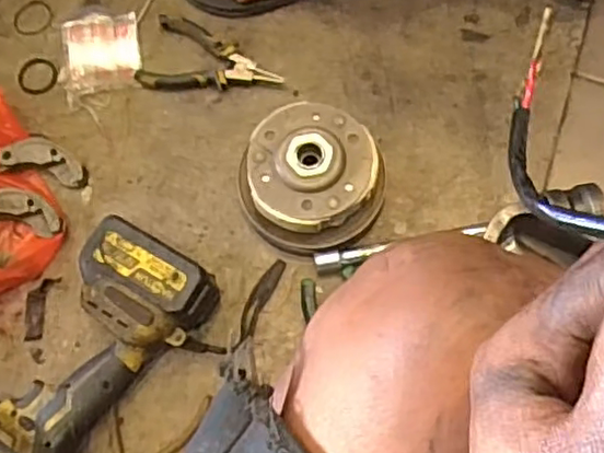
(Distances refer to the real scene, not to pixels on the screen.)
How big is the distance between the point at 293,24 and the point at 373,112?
0.141 m

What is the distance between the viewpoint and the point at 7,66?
0.783 meters

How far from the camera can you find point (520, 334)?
184mm

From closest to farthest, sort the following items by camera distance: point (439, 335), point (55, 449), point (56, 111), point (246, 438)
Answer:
point (439, 335)
point (246, 438)
point (55, 449)
point (56, 111)

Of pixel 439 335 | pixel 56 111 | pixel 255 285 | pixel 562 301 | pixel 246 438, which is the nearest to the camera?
pixel 562 301

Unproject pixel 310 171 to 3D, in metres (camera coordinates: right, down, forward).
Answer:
(0.008, -0.050, 0.644)

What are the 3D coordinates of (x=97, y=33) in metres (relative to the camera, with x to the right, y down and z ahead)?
(-0.225, -0.213, 0.782)

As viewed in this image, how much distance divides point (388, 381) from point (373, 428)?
0.68 inches

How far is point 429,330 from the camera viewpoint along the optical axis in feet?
0.805

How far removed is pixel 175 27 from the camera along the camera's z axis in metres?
0.783

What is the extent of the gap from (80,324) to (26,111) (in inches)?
9.71

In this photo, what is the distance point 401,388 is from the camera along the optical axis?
24.5cm

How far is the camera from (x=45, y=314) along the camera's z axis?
2.276ft

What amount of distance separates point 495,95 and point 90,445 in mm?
533

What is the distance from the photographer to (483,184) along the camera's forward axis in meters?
0.711

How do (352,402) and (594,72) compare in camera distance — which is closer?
(352,402)

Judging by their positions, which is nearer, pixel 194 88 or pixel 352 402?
pixel 352 402

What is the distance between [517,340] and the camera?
183mm

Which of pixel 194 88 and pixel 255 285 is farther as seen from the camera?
pixel 194 88

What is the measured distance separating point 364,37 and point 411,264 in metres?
0.554

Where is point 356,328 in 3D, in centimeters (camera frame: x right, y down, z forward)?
(2.0, 3.9, 26.7)

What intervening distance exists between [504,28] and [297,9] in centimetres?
23.1

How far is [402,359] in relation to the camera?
247 mm
